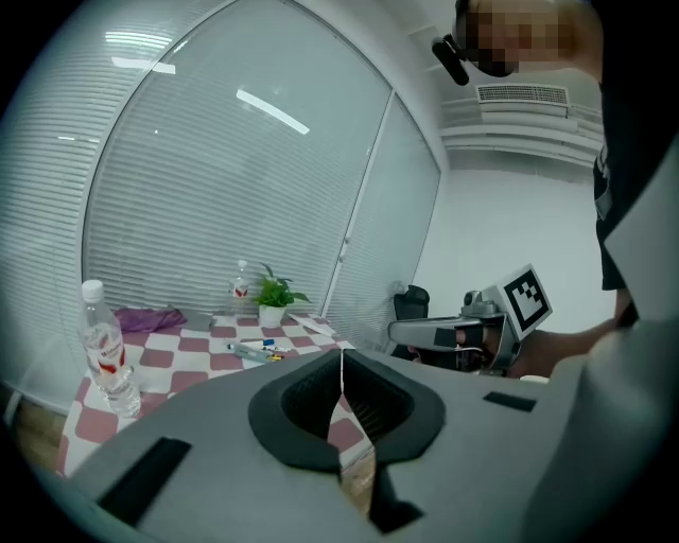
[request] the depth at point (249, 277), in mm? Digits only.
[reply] 610
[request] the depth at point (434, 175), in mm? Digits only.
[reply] 1448
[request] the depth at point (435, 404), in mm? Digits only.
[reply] 44
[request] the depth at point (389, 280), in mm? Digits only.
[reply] 1328
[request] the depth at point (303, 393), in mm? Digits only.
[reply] 67
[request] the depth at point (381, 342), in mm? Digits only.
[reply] 1584
